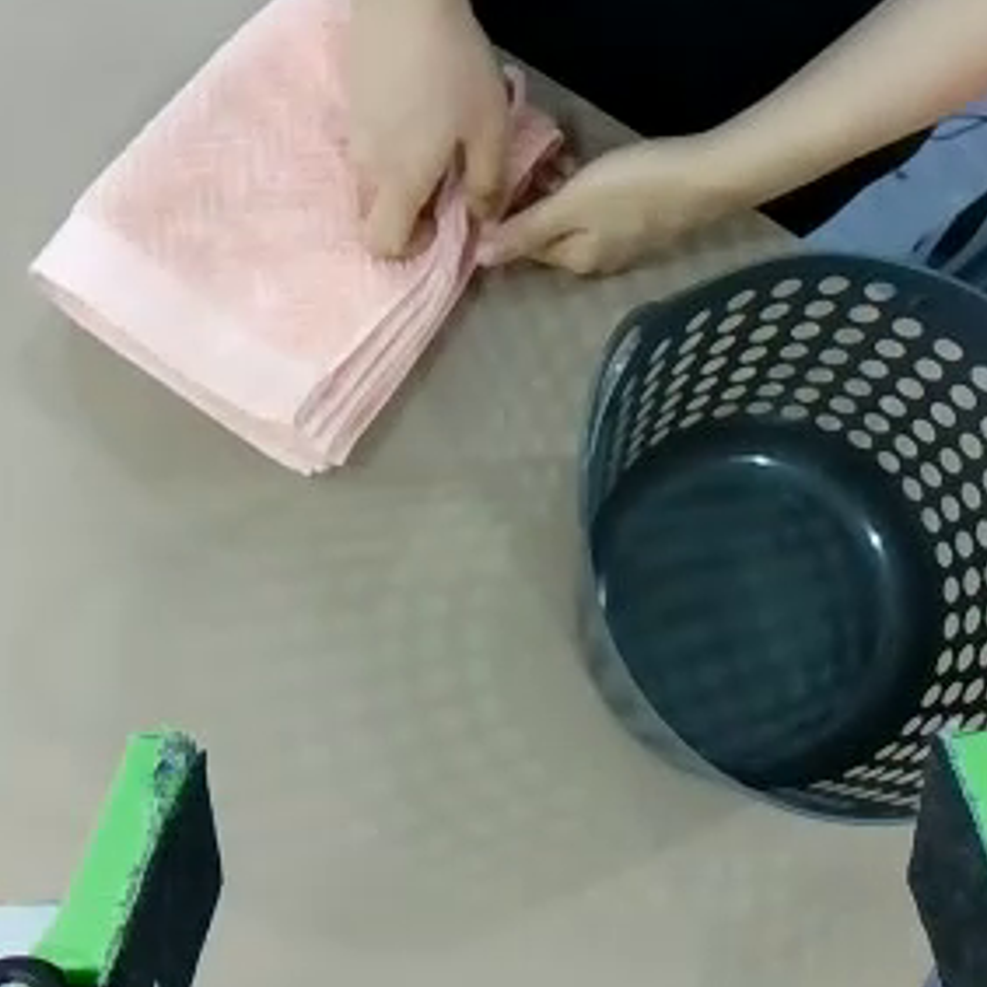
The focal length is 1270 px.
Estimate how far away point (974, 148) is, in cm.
190.6
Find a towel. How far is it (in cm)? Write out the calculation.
Pixel: (278, 253)
Opposite edges: (161, 110), (440, 327)
Apparent size = √((440 - 161)² + (327 - 110)²) = 353 px
True size ≈ 19.8 cm
Distance from the camera = focal length · true size / apparent size = 1270 · 19.8 / 353 = 71.2 cm
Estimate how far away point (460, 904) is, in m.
0.621
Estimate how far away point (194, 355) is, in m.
0.636
